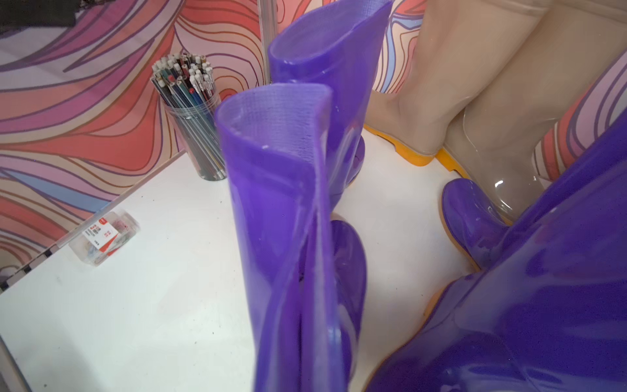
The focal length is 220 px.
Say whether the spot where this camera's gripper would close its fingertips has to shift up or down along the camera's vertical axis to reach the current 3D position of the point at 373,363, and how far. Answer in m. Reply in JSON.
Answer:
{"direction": "down", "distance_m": 0.143}

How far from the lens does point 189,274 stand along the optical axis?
33.2 centimetres

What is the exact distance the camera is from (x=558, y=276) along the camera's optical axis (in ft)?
0.477

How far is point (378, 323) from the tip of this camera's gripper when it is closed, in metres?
0.250

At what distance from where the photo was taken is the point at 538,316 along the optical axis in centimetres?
14.6

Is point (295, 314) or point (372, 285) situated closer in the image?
point (295, 314)

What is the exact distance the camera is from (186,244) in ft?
1.179

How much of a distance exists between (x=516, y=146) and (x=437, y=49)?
0.192 m

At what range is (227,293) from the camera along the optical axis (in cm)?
31.6

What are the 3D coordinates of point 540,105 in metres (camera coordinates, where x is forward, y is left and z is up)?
(0.304, -0.331, 0.117)

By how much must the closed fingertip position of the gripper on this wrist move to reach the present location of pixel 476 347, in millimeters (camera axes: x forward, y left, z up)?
(84, -142, -65)

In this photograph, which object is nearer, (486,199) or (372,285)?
(372,285)

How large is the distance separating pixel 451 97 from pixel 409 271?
0.880 feet

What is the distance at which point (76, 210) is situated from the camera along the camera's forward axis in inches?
16.29

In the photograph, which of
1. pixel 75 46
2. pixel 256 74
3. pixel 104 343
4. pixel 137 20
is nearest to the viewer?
pixel 104 343

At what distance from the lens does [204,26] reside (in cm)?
46.7

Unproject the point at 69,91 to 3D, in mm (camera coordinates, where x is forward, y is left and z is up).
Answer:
(341, 362, 151)

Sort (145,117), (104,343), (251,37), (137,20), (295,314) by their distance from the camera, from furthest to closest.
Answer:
(251,37) → (145,117) → (137,20) → (104,343) → (295,314)

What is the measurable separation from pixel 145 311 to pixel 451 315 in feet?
1.260

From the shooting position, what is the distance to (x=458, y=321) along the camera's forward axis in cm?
21.8

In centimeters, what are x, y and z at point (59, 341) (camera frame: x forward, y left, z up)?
(28.2, 31.3, -17.5)

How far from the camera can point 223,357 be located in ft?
0.897

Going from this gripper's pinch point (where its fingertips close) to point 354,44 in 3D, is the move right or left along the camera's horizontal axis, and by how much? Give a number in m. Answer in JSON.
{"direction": "right", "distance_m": 0.041}

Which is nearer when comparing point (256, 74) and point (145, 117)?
point (145, 117)

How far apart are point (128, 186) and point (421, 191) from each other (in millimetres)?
612

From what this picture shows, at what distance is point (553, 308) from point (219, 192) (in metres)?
0.431

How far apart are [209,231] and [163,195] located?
125 millimetres
